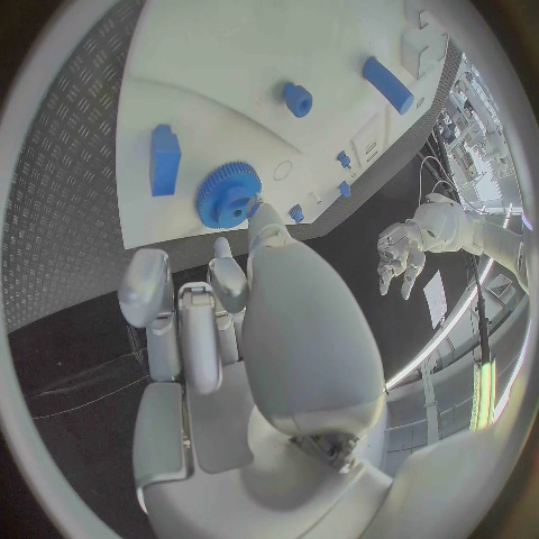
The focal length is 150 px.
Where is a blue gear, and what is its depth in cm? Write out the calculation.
Position in the image: (229, 194)
Opposite edges: (209, 227), (244, 163)
Size in the image = sqrt((244 - 209)^2 + (227 - 163)^2) = 73 px
Physical size: about 5.6 cm
Depth = focal length * physical size / size in the image = 150 * 5.6 / 73 = 11.5 cm
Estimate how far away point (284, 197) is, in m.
0.203
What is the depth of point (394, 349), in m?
0.814
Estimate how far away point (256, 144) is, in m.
0.105
